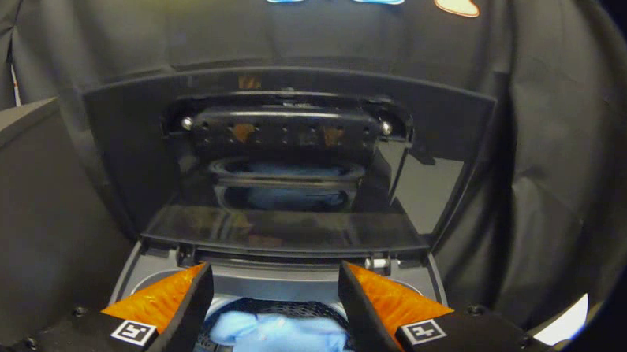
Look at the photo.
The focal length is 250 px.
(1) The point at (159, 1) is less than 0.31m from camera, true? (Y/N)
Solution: N.
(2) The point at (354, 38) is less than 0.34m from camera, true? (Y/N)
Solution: N.
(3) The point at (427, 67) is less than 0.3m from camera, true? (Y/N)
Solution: N.
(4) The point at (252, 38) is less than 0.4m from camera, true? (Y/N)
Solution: N.
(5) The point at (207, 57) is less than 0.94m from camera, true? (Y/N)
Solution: Y.
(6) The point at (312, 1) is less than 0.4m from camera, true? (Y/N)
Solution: N.
